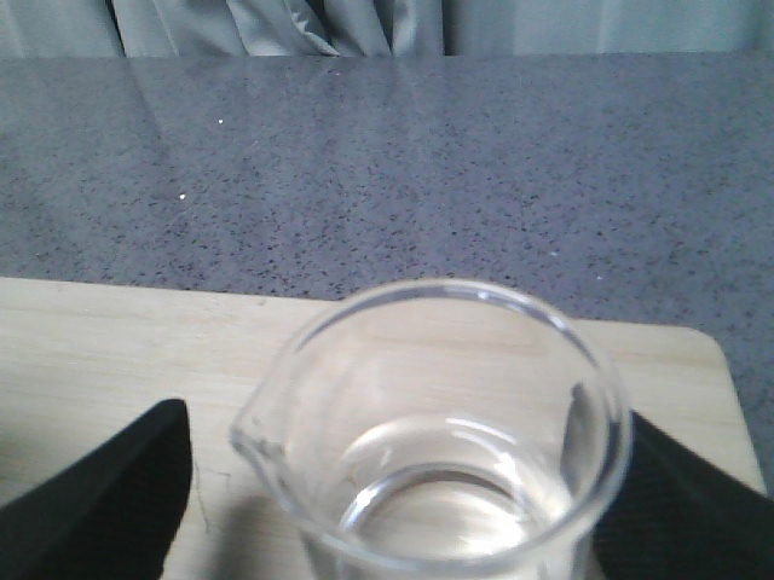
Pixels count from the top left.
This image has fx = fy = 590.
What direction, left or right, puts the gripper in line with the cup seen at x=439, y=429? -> right
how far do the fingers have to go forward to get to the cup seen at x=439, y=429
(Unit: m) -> 0.022 meters
